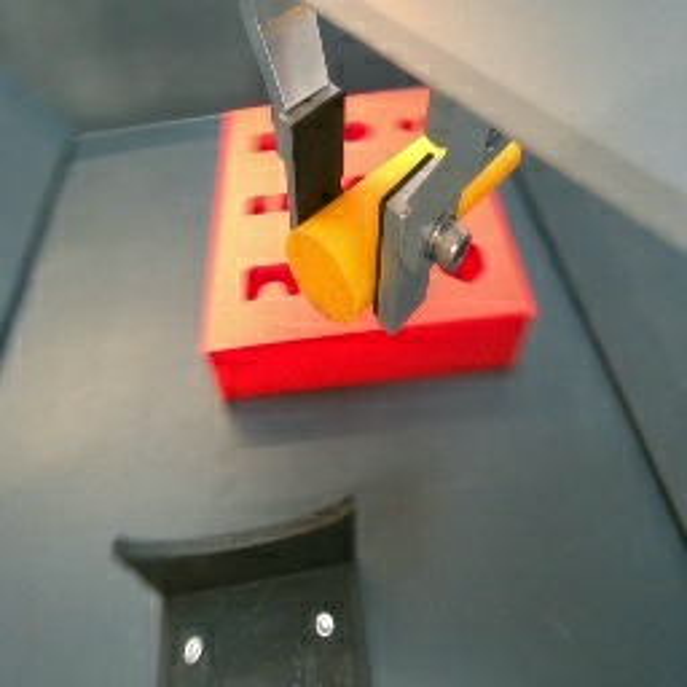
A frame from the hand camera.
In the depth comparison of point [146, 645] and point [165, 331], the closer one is point [146, 645].
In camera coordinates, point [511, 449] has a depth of 30 cm.
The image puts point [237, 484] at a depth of 29 cm.
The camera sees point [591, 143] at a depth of 6 cm.
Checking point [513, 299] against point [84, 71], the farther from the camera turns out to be point [84, 71].
